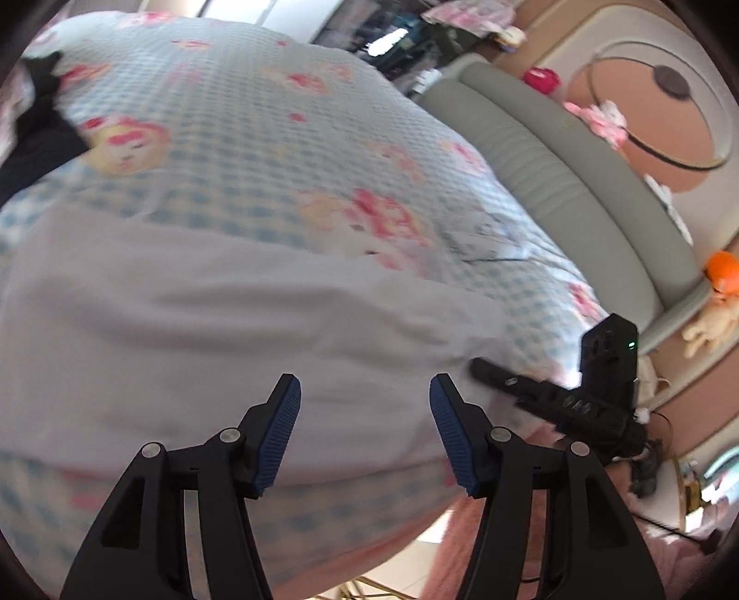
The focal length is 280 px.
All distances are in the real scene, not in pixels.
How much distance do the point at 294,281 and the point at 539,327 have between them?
1.270 ft

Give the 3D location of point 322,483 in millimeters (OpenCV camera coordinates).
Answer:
(-24, 108, 149)

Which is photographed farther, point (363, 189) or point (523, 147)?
point (523, 147)

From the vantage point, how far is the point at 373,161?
0.486 m

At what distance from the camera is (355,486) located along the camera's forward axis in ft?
0.528

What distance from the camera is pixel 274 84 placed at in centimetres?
47.8

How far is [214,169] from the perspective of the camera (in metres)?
0.243

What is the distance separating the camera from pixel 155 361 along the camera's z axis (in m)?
0.113

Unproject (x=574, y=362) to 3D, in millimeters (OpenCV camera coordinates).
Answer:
(355, 93, 373)

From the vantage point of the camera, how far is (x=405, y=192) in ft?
1.559

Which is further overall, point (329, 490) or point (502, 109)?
point (502, 109)

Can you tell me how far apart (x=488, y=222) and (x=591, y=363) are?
14.91 inches

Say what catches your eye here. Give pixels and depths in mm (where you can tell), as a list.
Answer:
- grey padded headboard (578, 194): 692 mm
- bed (287, 120): 402 mm
- soft toys (711, 305)
- white garment (208, 333): 137 mm

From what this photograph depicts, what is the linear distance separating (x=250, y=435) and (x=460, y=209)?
59.3 centimetres

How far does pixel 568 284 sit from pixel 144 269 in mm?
732

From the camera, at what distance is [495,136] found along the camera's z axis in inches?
35.10

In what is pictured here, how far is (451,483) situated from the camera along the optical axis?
21.1 cm

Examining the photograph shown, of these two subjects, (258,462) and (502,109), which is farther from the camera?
(502,109)
